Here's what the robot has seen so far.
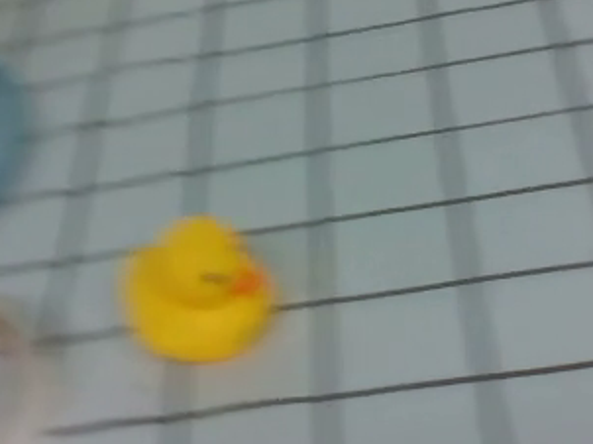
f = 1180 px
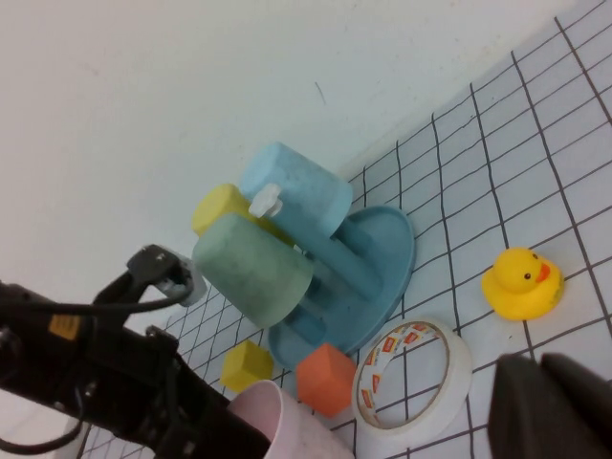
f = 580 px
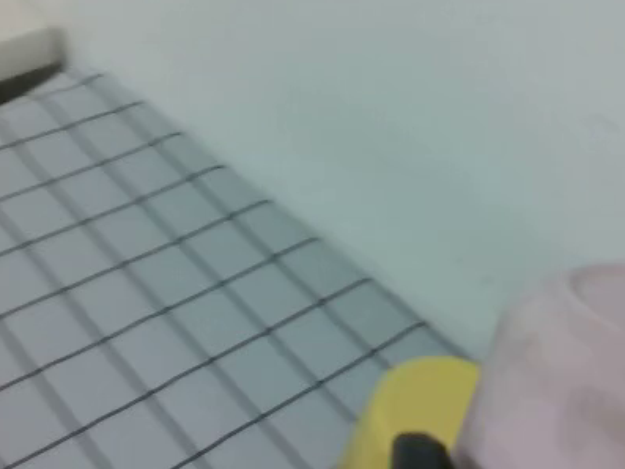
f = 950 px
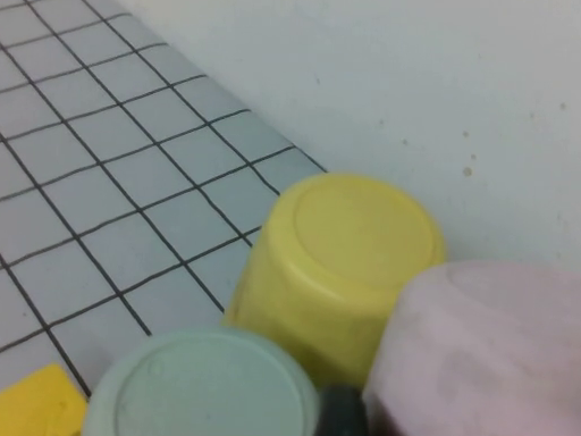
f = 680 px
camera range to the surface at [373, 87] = 15.4in
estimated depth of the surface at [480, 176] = 14.3in
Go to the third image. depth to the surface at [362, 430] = 13.4in
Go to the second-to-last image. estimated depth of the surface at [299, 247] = 24.6in
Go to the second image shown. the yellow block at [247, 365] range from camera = 21.9in
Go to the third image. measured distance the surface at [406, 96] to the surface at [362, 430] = 8.5in
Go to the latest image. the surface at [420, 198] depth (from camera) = 15.8in
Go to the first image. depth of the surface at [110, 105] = 20.2in
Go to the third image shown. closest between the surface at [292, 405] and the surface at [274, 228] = the surface at [292, 405]
